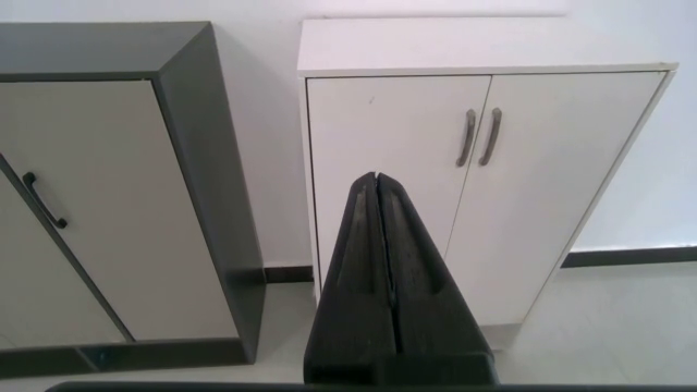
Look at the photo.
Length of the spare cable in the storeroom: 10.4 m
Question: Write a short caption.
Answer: A robot gripper faces a white cabinet and a grey cabinet by a white wall.

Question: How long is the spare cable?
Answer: The spare cable is 10.4 m long.

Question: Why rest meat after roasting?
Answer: Resting lets the juices settle, so less is lost when the meat is cut.

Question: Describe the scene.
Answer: Two low cabinets stand against a white wall on a pale, shiny floor. The one on the right is white with two closed doors, and the one on the left has a dark grey frame with lighter doors. Black gripper fingers reach into the view from the bottom.

Question: Give the depth of the handles near 468,137 relative to the camera. No need to be exact. Tell me briefly.
Answer: Roughly 0.48m from the viewpoint.

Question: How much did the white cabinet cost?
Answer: Can't tell from the photo.

